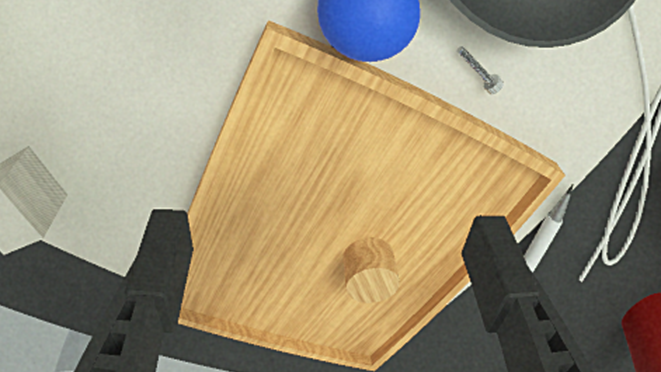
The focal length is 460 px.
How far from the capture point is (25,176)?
20.4 cm

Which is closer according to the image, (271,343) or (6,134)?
(6,134)

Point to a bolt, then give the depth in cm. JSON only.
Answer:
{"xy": [489, 80], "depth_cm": 20.3}

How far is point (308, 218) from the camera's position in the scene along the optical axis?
25.1cm

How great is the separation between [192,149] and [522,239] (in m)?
0.211

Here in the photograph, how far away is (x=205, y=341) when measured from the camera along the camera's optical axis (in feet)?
1.075

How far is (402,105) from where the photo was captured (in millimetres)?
213

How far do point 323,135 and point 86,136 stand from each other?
0.404ft

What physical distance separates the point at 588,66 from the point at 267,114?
16.7 centimetres

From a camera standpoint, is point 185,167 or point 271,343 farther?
point 271,343

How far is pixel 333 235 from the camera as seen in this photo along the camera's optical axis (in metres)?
0.260

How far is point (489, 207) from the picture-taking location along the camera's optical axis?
10.07 inches

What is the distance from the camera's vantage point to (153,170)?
229 millimetres

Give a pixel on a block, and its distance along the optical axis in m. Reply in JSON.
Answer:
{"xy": [16, 201], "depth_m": 0.192}

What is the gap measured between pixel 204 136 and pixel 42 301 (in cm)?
20.8

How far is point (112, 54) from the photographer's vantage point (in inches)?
7.38

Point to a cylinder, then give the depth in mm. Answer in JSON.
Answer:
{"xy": [371, 270], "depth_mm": 245}

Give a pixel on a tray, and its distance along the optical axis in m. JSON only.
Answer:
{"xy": [340, 191], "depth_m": 0.242}

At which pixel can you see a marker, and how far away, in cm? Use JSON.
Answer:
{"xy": [546, 232], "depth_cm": 26.4}

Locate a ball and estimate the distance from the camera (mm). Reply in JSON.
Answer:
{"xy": [368, 11], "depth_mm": 149}

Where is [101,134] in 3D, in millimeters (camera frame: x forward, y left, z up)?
(212, 117, 27)

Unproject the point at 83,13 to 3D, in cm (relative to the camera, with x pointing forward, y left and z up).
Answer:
(17.4, 10.9, 7.8)
